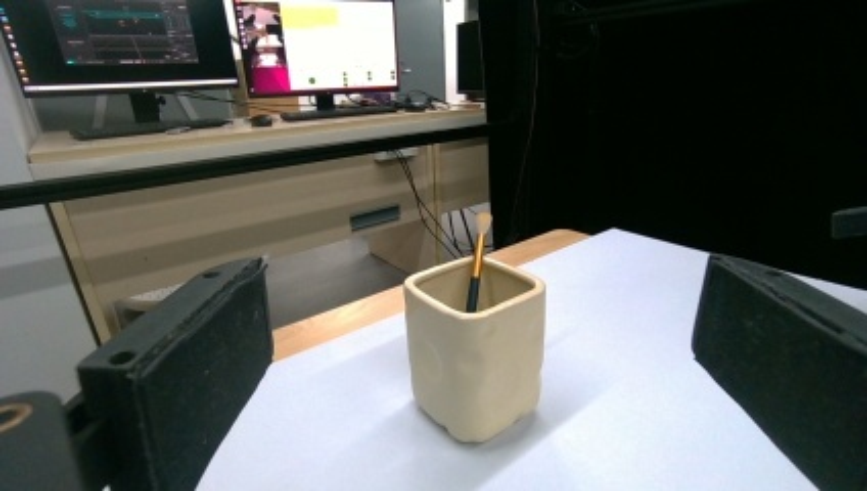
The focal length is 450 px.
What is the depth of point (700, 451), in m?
0.30
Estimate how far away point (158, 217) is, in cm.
123.3
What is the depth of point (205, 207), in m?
1.30
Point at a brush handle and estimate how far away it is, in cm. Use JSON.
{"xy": [473, 281], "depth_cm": 33.8}
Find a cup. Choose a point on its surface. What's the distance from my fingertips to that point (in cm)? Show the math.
Where the fingertips would meet: pixel (472, 273), depth ≈ 11.4 cm
Cup: pixel (477, 350), depth ≈ 27.7 cm
Ahead = object depth - fingertip depth = 27.7 - 11.4 = 16.3 cm
Right of the fingertips ≈ 1.7 cm
Down from the fingertips ≈ 5.9 cm
Straight-line distance = √(ahead² + right² + down²) = √(16.3² + 1.7² + 5.9²) = 17.4 cm
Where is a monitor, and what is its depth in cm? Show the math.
Location: (317, 43)
Edges: (242, 55), (395, 55)
Apparent span = 395 - 242 = 153 px
True span ≈ 58.4 cm
Depth = focal length · true span / apparent span = 450 · 58.4 / 153 = 171.8 cm
